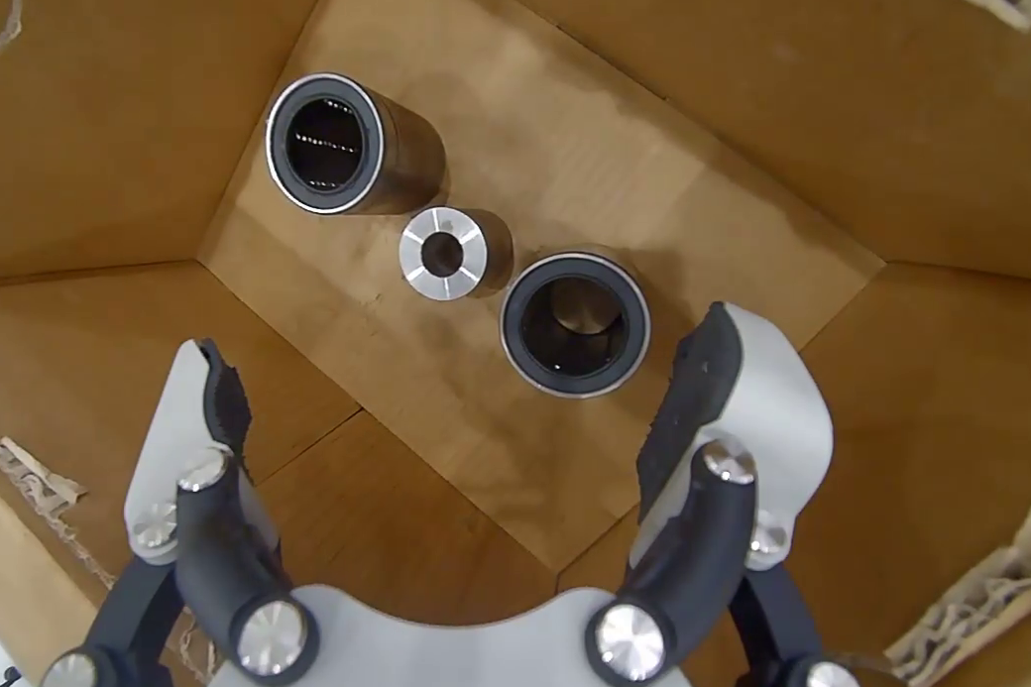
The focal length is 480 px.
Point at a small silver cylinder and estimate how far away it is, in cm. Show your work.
Position in the image: (451, 251)
Edges: (455, 208), (455, 298)
Apparent span = 298 - 208 = 90 px
Actual span ~ 3.6 cm
Depth = focal length * actual span / apparent span = 480 * 3.6 / 90 = 19.2 cm
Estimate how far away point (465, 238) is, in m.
0.187
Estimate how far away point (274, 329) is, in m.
0.282
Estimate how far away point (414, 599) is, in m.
0.193
